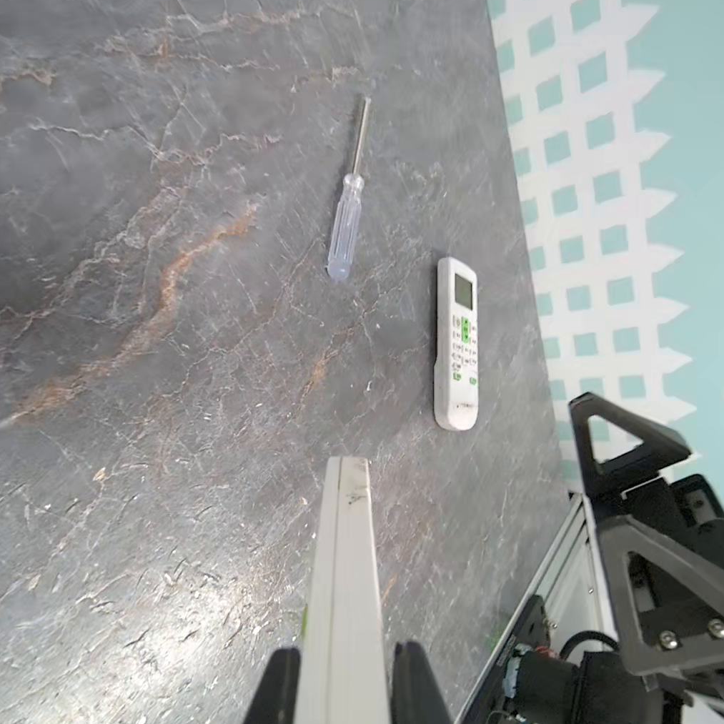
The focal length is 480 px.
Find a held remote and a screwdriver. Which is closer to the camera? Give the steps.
Held remote: pixel (342, 620), depth ≈ 9.3 cm
Screwdriver: pixel (346, 227), depth ≈ 34.4 cm
Compare the depths: 9.3 < 34.4
Answer: held remote
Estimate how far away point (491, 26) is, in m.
0.566
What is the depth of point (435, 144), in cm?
45.7
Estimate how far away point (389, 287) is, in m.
0.394
